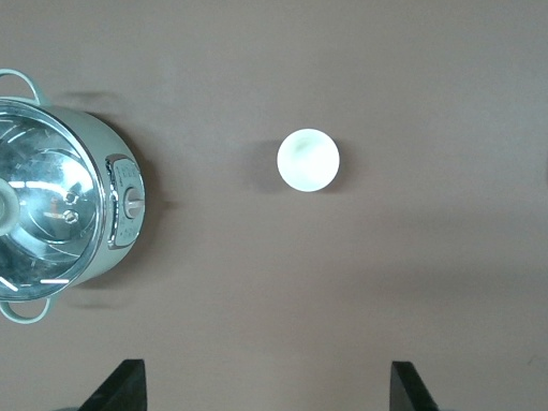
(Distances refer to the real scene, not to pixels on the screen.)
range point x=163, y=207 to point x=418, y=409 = 56.0cm
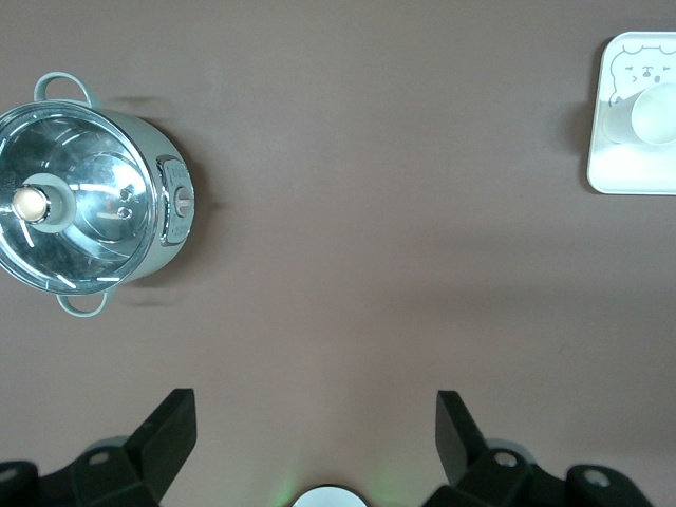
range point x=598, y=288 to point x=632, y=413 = 22.7cm
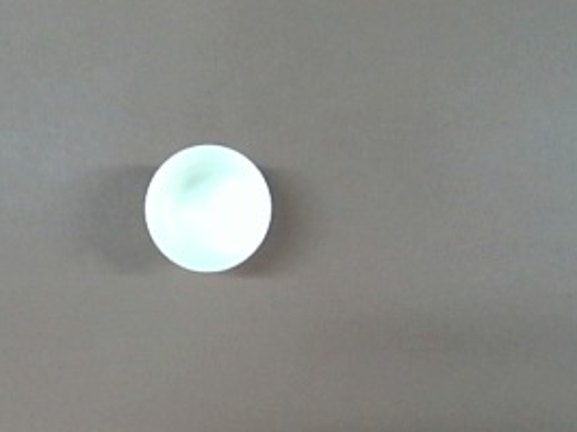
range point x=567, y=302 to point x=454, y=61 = 18.7cm
